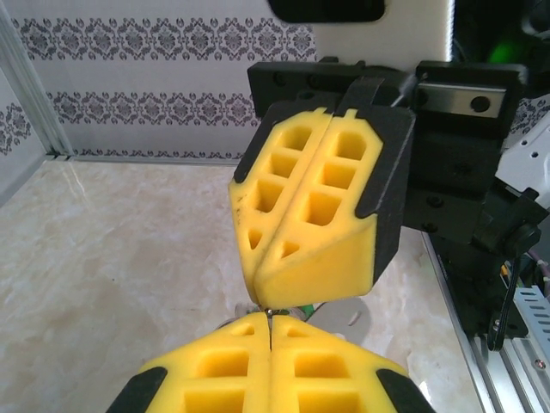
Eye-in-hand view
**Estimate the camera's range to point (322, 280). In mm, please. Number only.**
101

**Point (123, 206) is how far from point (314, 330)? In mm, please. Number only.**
563

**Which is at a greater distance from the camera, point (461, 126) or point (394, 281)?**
point (394, 281)

